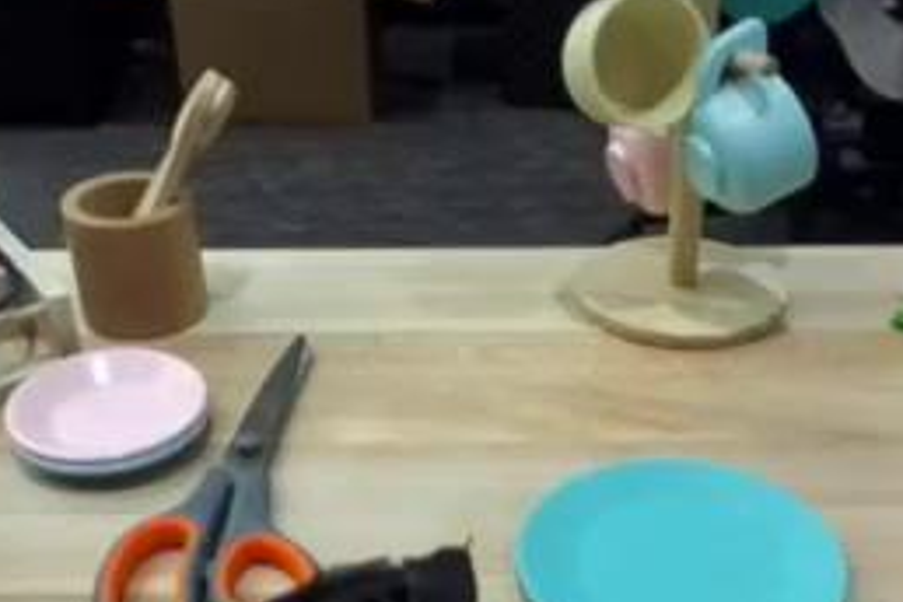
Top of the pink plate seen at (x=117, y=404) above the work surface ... 0.6 inches
